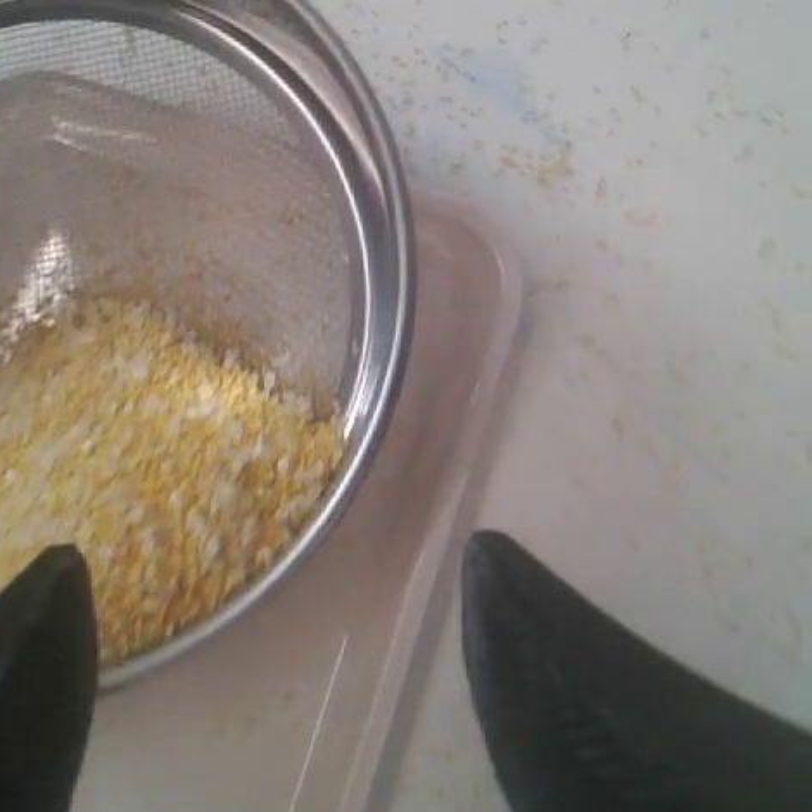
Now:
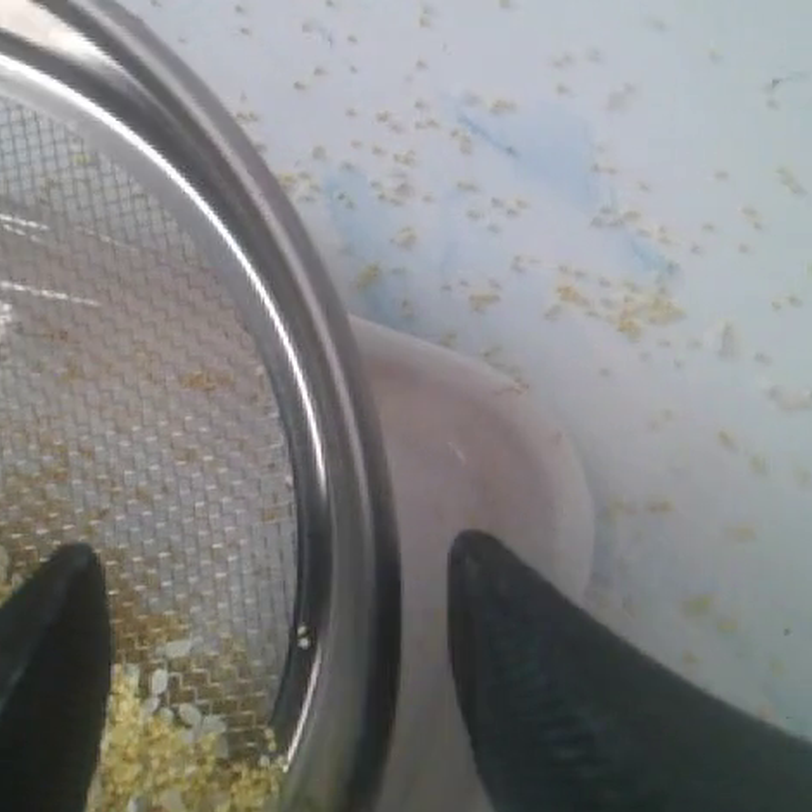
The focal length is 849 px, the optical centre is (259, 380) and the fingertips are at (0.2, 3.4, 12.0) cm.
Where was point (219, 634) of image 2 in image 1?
[300, 363]
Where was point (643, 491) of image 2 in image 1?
[553, 276]
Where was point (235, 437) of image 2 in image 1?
[310, 252]
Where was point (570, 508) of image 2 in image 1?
[511, 285]
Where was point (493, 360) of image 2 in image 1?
[465, 200]
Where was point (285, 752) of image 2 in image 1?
[345, 412]
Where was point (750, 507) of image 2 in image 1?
[616, 282]
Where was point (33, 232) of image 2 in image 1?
[179, 127]
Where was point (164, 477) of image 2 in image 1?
[265, 276]
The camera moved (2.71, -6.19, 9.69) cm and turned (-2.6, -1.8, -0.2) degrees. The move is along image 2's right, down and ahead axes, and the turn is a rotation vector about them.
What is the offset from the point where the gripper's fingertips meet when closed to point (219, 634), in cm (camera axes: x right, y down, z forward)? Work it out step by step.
In image 1: (300, 363)
Lens distortion: small
With the camera's turn undone = (300, 363) rotated by (2.6, 1.8, 0.2) degrees = (327, 325)
Parallax in y = 325 - 634 = -309 px
Pixels from centre = 325 - 380 = -55 px
Depth = (focal length · move down - pixels from centre · move ahead) / parallax = (849 · (-6.19) - (-55) · 9.69) / (-309) = (-5255.31 - (-532.95)) / (-309) = -4722.36 / (-309) = 15.3 cm
Right of the camera = (x - centre x) · depth / focal length = (219 - 259) · 15.3 / 849 = -0.7 cm
Down from the camera = (y - centre y) · depth / focal length = (634 - 380) · 15.3 / 849 = 4.6 cm
Offset = (right, down, depth) - fingertips = (-0.7, 4.6, 15.3) - (0.2, 3.4, 12.0) = (-0.9, 1.2, 3.3) cm
Between the fingers? no
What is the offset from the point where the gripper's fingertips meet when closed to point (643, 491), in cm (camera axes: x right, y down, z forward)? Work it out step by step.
In image 1: (553, 276)
Lens distortion: small
With the camera's turn undone = (553, 276) rotated by (2.6, 1.8, 0.2) degrees = (586, 236)
Parallax in y = 236 - 491 = -255 px
Pixels from centre = 236 - 380 = -144 px
Depth = (focal length · move down - pixels from centre · move ahead) / parallax = (849 · (-6.19) - (-144) · 9.69) / (-255) = (-5255.31 - (-1395.36)) / (-255) = -3859.95 / (-255) = 15.1 cm
Right of the camera = (x - centre x) · depth / focal length = (643 - 259) · 15.1 / 849 = 6.8 cm
Down from the camera = (y - centre y) · depth / focal length = (491 - 380) · 15.1 / 849 = 2.0 cm
Offset = (right, down, depth) - fingertips = (6.8, 2.0, 15.1) - (0.2, 3.4, 12.0) = (6.6, -1.4, 3.1) cm
Between the fingers? no
